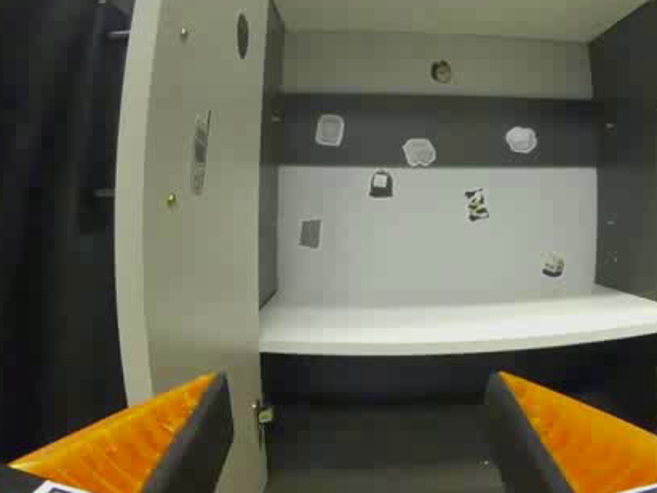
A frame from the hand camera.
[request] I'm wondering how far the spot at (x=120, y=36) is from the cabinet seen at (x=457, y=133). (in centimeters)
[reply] Roughly 77.3 centimeters.
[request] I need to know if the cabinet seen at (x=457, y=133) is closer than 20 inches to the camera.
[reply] Nope.
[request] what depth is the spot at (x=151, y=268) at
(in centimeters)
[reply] It's 21.1 centimeters away.
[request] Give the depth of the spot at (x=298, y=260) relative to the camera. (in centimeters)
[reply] 72.3 centimeters or so.
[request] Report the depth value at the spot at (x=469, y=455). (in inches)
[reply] Roughly 20.8 inches from the viewpoint.
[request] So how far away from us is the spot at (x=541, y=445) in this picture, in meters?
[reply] That's 0.107 meters.
